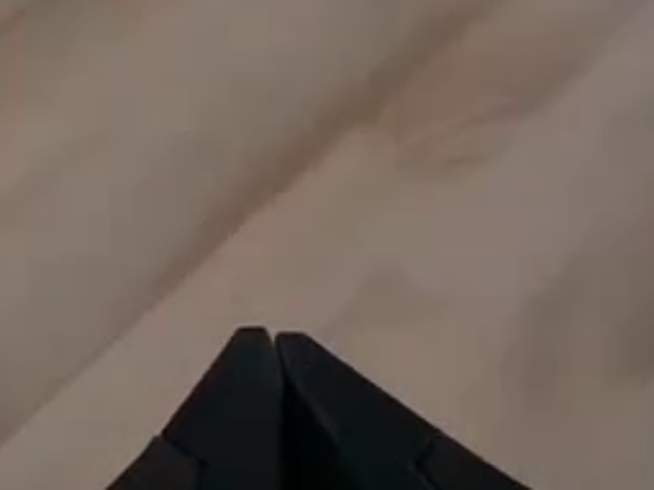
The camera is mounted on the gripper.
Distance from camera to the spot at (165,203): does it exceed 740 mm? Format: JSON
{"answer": false}

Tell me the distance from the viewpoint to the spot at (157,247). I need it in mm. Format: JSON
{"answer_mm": 314}

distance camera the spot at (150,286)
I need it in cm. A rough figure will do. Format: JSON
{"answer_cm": 31}

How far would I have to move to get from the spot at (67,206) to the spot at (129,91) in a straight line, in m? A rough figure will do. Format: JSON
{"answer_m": 0.06}

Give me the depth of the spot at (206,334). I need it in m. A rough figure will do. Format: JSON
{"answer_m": 0.30}

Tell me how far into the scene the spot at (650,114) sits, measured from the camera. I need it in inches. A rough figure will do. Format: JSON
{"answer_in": 15}

